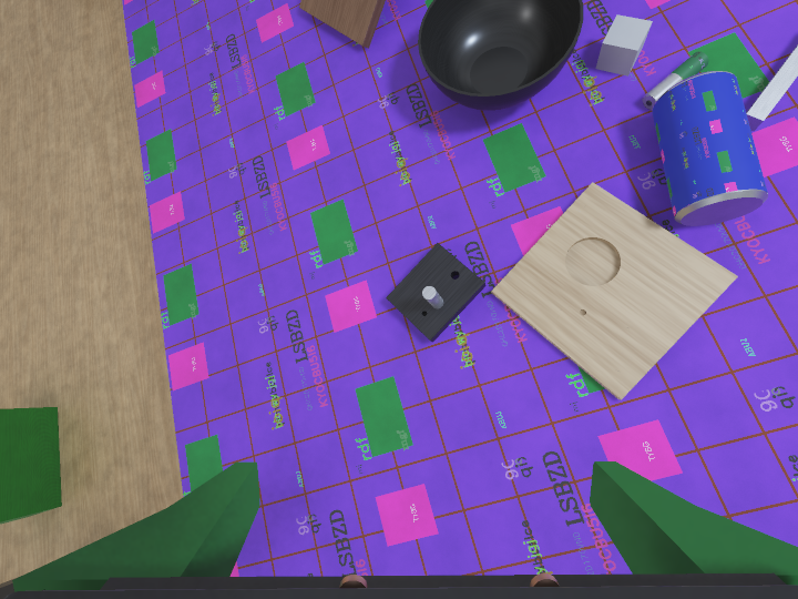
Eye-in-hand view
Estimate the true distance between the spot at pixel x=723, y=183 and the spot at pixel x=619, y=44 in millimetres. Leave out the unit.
187
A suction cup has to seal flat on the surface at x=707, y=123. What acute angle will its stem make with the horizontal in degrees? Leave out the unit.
74
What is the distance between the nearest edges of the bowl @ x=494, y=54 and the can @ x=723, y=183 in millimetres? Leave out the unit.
94
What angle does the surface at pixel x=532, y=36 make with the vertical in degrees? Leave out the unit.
51
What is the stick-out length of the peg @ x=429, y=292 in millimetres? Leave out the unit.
47
